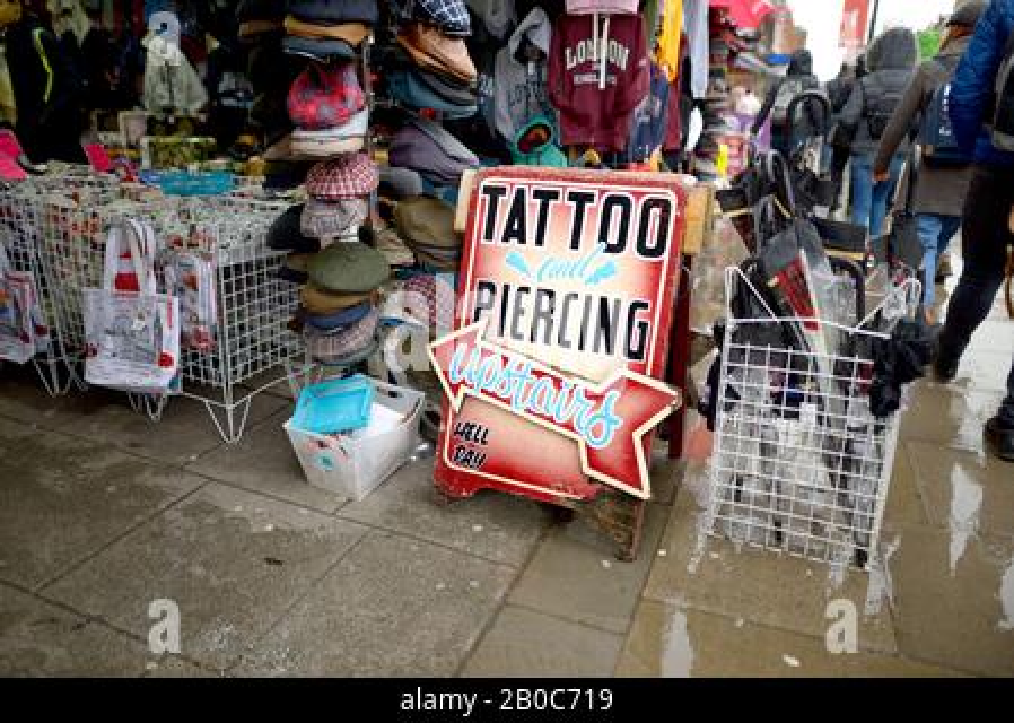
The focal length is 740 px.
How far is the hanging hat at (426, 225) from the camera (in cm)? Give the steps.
Edge pixels: (394, 221), (454, 221)
Actual size ≈ 28.8 cm
Size in the image = 454 - 394 = 60 px
Distance from the camera = focal length × actual size / size in the image = 740 × 28.8 / 60 = 355.2 cm
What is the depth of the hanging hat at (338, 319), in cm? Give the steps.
Edge pixels: (303, 321), (372, 309)
Actual size ≈ 31.1 cm
Size in the image = √((372 - 303)² + (321 - 309)²) = 70 px
Distance from the camera = focal length × actual size / size in the image = 740 × 31.1 / 70 = 328.8 cm
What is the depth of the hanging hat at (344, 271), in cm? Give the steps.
Edge pixels: (307, 269), (391, 269)
Actual size ≈ 36.3 cm
Size in the image = 391 - 307 = 84 px
Distance from the camera = focal length × actual size / size in the image = 740 × 36.3 / 84 = 319.8 cm
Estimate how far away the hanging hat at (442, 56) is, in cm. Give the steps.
Edge pixels: (396, 36), (475, 66)
Actual size ≈ 38.4 cm
Size in the image = √((475 - 396)² + (66 - 36)²) = 85 px
Distance from the camera = focal length × actual size / size in the image = 740 × 38.4 / 85 = 334.3 cm
